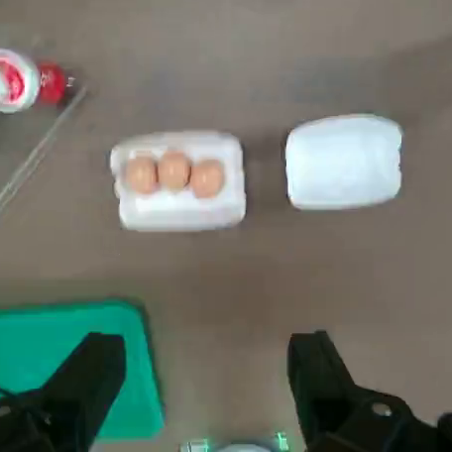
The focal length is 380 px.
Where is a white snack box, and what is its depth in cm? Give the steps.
Position in the image: (162, 211)
Edges: (114, 186), (243, 177)
Apparent span = √((243 − 114)² + (186 − 177)²) = 129 px
Real span ≈ 17.5 cm
Distance = focal length × real span / apparent span = 380 × 17.5 / 129 = 51.6 cm
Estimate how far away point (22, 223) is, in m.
0.558
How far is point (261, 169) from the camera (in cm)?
52.9
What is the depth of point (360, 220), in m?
0.550
